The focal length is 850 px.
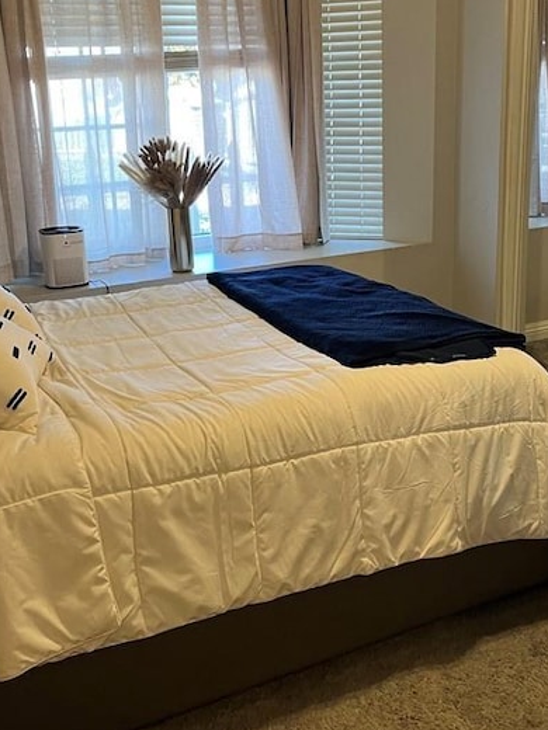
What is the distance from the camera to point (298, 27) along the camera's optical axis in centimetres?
419

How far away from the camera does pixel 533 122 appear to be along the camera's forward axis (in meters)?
3.98

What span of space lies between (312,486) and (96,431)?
0.52m

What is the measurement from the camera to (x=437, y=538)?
223 centimetres

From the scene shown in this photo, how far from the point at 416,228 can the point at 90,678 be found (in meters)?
3.04

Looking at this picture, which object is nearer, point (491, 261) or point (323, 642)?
point (323, 642)

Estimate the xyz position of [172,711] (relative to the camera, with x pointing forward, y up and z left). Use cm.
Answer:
(211, -81, 24)

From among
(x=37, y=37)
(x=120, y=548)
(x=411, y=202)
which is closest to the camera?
(x=120, y=548)

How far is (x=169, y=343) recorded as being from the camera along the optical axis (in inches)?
105

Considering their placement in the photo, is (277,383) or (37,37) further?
(37,37)

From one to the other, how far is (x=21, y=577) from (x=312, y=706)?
793 millimetres

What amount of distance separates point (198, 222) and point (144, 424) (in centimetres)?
262

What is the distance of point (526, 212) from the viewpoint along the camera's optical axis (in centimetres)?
412

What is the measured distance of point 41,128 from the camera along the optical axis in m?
3.86

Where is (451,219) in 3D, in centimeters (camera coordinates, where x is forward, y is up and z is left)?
(442, 77, -94)

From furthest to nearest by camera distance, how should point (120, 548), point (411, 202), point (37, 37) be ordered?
1. point (411, 202)
2. point (37, 37)
3. point (120, 548)

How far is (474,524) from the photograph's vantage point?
228 cm

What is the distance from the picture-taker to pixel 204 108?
419 centimetres

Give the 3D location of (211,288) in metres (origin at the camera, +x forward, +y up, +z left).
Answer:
(3.28, 0.30, 0.24)

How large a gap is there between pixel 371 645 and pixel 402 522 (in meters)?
0.38

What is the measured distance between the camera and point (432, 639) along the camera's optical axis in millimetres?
2359

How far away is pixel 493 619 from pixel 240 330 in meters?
1.15

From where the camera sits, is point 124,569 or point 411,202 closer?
point 124,569
